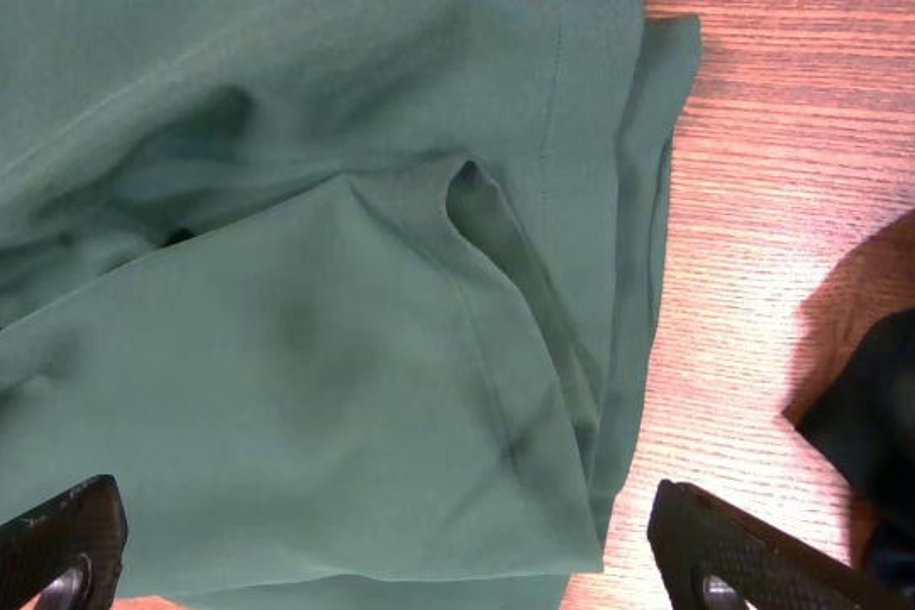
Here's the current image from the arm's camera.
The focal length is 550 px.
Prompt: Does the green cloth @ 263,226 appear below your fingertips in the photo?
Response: No.

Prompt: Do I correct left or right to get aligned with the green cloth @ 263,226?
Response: I'd say left.

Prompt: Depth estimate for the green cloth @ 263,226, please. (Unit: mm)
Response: 181 mm.

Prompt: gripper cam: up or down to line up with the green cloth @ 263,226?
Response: Looks like up.

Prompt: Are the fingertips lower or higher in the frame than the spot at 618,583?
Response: The fingertips are higher in the frame.

